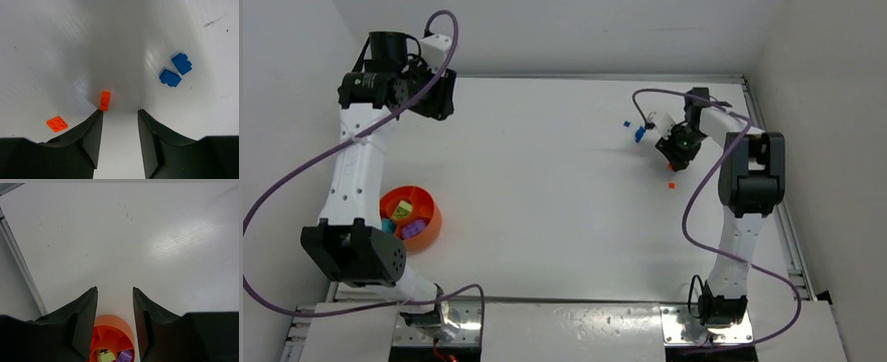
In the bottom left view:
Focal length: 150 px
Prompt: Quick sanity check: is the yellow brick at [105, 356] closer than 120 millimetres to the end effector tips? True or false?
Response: false

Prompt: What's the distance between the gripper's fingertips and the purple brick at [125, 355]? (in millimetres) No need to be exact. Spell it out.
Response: two hundred eighty-five millimetres

